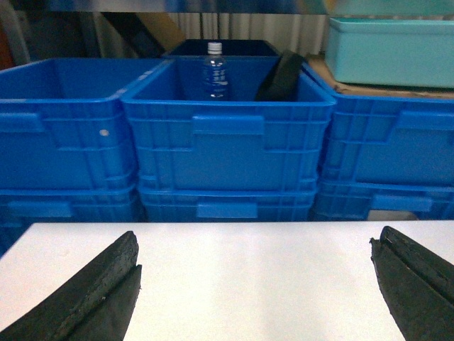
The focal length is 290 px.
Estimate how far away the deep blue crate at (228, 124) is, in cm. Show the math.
Real size ≈ 29.2 cm
Endpoints: (130, 122), (325, 127)
Size in the image = √((325 − 130)² + (127 − 122)²) = 195 px
Distance = focal length × real size / size in the image = 290 × 29.2 / 195 = 43.4 cm
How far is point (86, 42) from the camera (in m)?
1.003
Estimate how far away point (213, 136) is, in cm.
43.3
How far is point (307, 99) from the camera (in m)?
0.534
